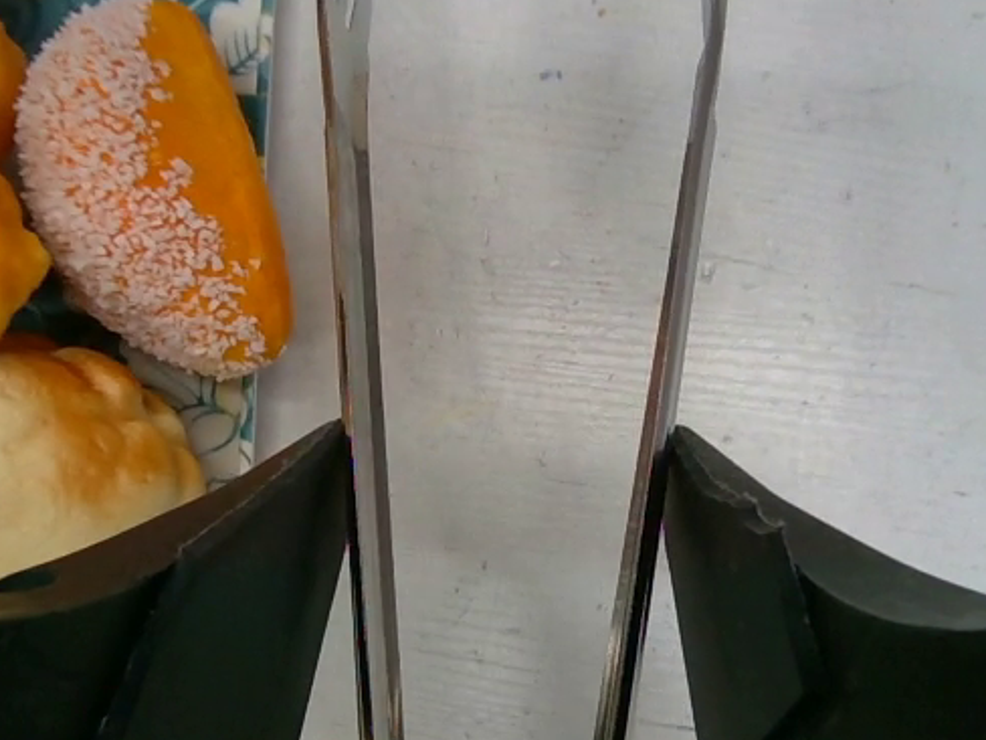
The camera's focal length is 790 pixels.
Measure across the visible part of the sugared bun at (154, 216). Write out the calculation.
Actual size ≈ 10.1 cm
Edge pixels: (80, 11), (213, 376)
Size in pixels = sqrt((213 - 80)^2 + (376 - 11)^2) = 388 px
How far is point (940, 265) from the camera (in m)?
0.230
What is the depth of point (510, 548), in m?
0.229
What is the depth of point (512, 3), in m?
0.247
